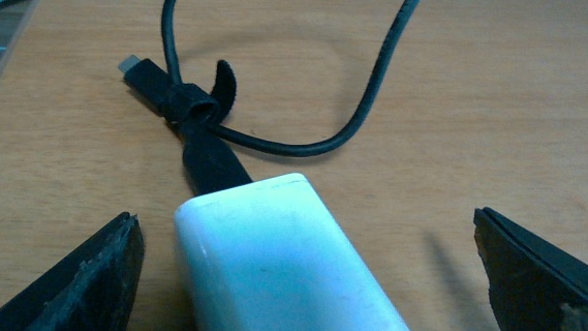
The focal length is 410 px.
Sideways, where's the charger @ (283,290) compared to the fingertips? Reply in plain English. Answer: The side-to-side move that centers the gripper on the charger @ (283,290) is 0.5 cm to the left.
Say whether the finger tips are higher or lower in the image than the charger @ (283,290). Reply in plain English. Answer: The finger tips are higher in the image.
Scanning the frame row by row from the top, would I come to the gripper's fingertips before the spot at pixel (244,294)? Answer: Yes.
